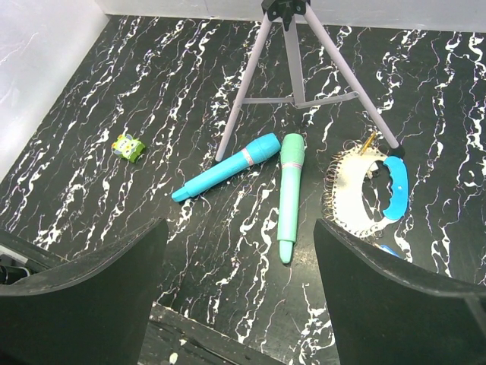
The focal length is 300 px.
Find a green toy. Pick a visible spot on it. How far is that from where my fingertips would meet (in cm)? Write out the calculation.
Where the fingertips would meet: pixel (240, 225), depth ≈ 14.9 cm
Green toy: pixel (127, 147), depth ≈ 67.4 cm
Ahead = object depth - fingertip depth = 67.4 - 14.9 = 52.5 cm
Right of the fingertips ≈ -26.2 cm
Down from the fingertips ≈ -10.5 cm
Distance = sqrt(ahead^2 + right^2 + down^2) = sqrt(52.5^2 + (-26.2)^2 + (-10.5)^2) = 59.6 cm
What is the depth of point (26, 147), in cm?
79.0
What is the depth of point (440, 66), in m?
0.584
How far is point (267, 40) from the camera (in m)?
0.728
